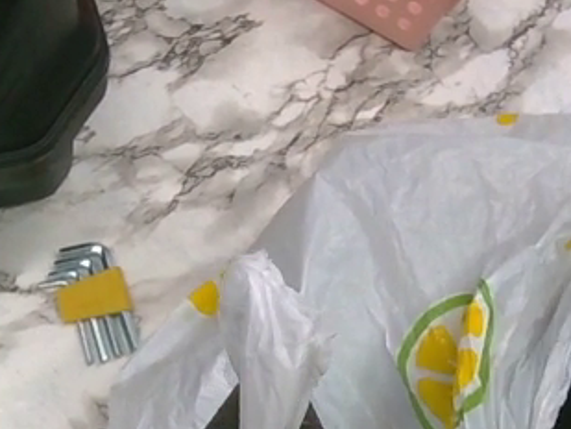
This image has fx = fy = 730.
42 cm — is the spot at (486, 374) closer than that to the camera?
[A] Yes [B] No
A
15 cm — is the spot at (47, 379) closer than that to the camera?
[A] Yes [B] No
B
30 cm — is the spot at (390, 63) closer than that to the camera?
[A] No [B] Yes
A
